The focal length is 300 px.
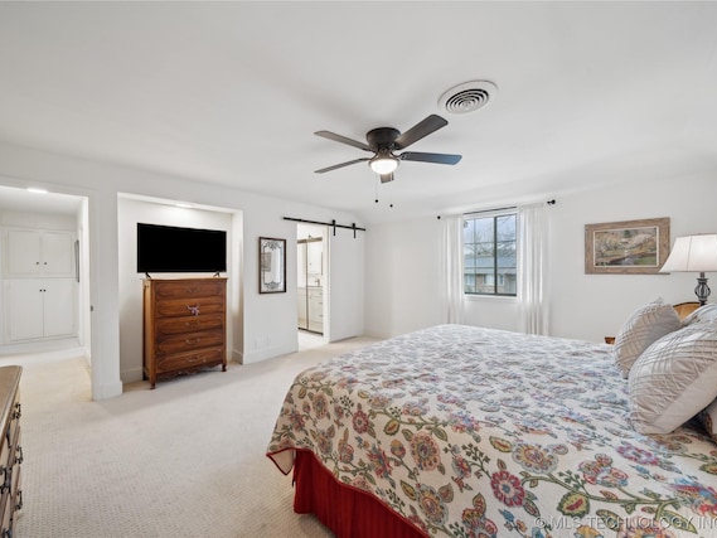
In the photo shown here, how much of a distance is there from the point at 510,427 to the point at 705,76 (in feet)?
7.36

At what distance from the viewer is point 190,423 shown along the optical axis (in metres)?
2.60

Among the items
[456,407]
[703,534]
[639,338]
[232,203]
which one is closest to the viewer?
[703,534]

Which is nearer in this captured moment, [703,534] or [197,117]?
[703,534]

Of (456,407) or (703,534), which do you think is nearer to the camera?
(703,534)

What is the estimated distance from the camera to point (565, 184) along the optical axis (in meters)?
3.61

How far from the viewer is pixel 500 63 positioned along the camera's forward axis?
5.28ft

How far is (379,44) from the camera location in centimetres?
149

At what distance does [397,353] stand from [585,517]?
135cm

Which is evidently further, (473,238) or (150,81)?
(473,238)

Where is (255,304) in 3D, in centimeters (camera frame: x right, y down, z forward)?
(-146, 50, 433)

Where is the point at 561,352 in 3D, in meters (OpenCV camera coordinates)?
(1.39, 0.57, 2.06)

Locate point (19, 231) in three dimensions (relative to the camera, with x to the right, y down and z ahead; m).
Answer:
(-5.54, -0.62, 5.03)

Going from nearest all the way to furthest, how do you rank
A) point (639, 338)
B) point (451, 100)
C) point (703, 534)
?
point (703, 534) → point (639, 338) → point (451, 100)

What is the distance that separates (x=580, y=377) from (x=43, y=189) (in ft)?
14.6

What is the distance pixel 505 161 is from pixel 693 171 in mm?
1842

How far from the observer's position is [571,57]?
1553 millimetres

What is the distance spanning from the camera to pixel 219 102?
2001mm

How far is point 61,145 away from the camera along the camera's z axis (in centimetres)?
266

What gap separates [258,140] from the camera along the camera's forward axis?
255 centimetres

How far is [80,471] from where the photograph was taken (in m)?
1.98

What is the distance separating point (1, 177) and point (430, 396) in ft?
12.6

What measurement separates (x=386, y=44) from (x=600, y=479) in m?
1.89
